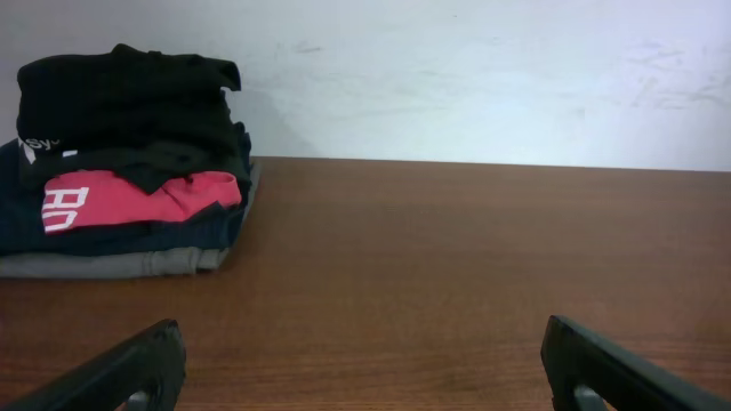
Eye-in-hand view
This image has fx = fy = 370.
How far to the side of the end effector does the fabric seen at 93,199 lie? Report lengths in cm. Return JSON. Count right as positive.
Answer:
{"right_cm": -24.9}
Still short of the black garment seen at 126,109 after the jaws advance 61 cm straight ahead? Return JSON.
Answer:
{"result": false}
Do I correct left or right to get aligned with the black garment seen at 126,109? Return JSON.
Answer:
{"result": "left"}
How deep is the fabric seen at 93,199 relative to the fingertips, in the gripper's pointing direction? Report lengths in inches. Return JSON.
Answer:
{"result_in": 9.1}
